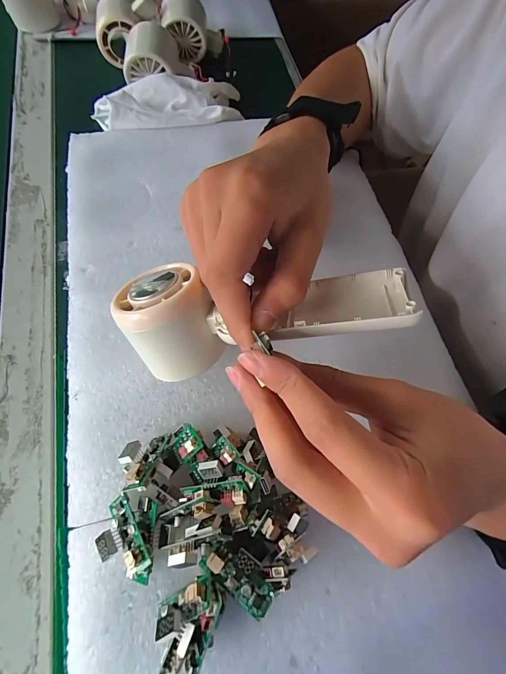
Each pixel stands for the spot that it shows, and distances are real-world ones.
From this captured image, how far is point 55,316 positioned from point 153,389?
114mm

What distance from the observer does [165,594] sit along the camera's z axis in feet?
0.64

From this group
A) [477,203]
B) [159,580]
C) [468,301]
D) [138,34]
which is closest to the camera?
[159,580]

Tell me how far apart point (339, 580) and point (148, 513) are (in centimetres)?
11.5

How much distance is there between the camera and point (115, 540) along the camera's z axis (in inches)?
7.44

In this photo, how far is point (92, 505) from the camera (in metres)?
0.20

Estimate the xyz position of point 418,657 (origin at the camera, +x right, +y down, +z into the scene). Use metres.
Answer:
(0.089, 0.170, 0.200)

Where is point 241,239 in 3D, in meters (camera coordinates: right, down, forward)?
(-0.005, -0.045, 0.144)

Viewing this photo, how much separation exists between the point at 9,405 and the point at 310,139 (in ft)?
0.91

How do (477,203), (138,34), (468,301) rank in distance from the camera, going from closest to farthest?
(477,203) < (468,301) < (138,34)

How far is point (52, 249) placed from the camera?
0.948ft

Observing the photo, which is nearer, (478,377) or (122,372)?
(122,372)

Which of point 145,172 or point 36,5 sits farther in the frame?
point 36,5

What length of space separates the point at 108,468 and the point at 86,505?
0.02 metres

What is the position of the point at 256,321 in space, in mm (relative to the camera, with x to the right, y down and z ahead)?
(2, -9, 162)

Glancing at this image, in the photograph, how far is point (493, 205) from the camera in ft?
0.71

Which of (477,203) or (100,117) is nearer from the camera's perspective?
(477,203)

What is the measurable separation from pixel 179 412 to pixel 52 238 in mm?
203

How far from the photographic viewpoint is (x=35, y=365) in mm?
257

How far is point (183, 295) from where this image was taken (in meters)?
0.18

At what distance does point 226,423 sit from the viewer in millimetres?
225

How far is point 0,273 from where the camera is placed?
0.913 feet

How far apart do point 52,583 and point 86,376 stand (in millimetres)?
124
